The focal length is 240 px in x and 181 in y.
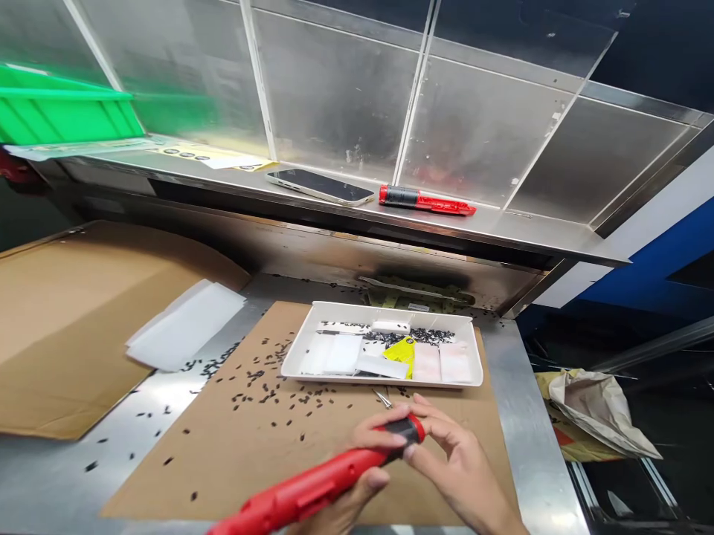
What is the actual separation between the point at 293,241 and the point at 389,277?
26.7cm

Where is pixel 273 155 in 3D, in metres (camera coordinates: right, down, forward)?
(-0.139, -0.261, 0.481)

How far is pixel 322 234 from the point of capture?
618mm

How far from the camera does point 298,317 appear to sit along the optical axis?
26.44 inches

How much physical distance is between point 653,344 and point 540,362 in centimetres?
73.5

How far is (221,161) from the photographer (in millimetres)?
443

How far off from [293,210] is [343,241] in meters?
0.137

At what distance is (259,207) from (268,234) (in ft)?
0.297

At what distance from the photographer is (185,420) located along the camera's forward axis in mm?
485

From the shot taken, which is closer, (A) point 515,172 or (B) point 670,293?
(A) point 515,172

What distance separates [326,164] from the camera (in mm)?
462

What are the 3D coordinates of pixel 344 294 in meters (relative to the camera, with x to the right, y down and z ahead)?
(-0.028, 0.104, 0.742)

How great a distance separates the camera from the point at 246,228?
67.6 centimetres

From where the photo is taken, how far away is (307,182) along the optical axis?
1.623 feet

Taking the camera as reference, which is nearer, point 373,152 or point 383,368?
point 373,152

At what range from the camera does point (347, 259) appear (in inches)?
25.92

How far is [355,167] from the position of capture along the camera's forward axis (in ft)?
1.466

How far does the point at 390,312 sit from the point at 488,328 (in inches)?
12.64

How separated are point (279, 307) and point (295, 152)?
18.63 inches

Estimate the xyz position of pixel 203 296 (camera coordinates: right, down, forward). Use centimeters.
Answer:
(-32.7, 8.5, 65.8)

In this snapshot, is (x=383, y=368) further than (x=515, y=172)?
Yes
